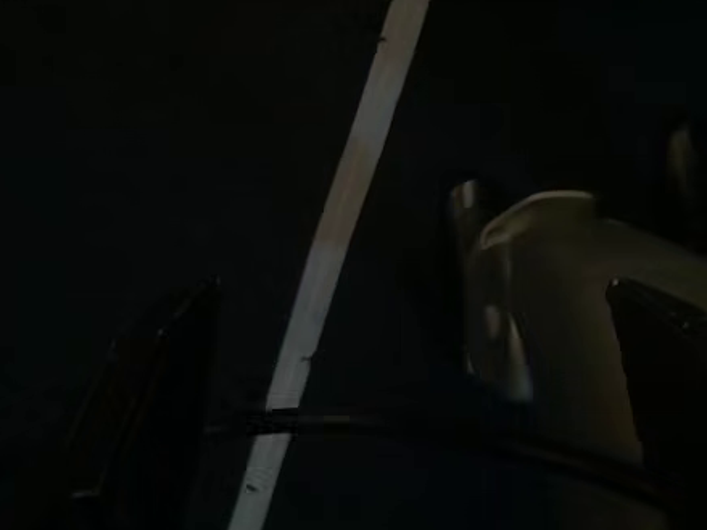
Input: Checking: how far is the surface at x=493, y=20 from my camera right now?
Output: 59.2 centimetres.
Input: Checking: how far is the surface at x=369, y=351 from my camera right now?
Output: 64.7 centimetres.
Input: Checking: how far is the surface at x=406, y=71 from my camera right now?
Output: 60.1 centimetres.
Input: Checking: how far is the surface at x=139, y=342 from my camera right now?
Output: 8.5 centimetres.
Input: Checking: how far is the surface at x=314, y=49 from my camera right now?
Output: 59.7 centimetres.
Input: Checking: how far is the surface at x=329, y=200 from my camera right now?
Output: 62.5 centimetres.
